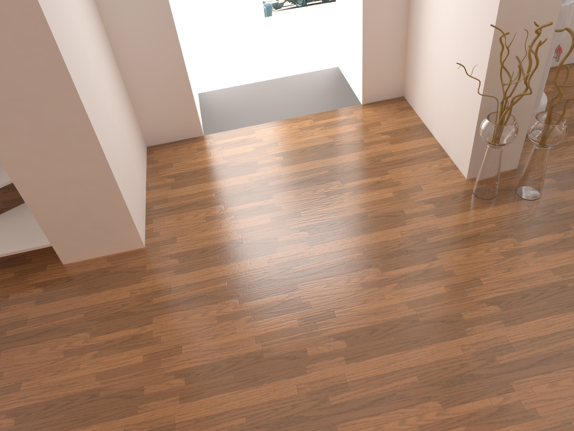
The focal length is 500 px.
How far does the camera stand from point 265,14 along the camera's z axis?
18.1ft

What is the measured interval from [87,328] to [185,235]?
79 centimetres

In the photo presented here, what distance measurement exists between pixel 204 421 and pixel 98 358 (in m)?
0.69

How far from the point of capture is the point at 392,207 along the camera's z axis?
3.11 metres

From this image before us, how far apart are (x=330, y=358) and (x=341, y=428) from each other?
34cm

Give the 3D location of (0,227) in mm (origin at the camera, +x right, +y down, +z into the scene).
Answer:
(-1773, 71, 3074)

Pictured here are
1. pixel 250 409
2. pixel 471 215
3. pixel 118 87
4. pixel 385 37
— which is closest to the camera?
pixel 250 409

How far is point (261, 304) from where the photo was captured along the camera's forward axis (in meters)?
2.67

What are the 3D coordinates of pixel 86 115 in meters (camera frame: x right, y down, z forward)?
(-0.98, -0.49, 2.43)

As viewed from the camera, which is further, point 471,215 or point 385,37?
point 385,37

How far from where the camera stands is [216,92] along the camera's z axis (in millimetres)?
4494

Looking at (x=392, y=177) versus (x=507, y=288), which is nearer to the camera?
(x=507, y=288)

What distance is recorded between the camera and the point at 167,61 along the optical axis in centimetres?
348

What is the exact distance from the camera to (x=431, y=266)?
2.74m

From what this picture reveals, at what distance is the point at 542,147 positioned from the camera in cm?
278

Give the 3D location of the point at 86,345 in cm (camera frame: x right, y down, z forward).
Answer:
(-104, 68, 259)

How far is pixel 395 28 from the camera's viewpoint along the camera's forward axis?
365 cm

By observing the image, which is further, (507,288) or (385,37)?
(385,37)

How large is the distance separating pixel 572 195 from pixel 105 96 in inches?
112

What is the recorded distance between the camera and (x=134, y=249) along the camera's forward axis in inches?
121

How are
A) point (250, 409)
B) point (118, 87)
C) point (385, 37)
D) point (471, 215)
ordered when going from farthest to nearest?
1. point (385, 37)
2. point (118, 87)
3. point (471, 215)
4. point (250, 409)

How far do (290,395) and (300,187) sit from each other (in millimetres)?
1471

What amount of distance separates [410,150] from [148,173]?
1900mm
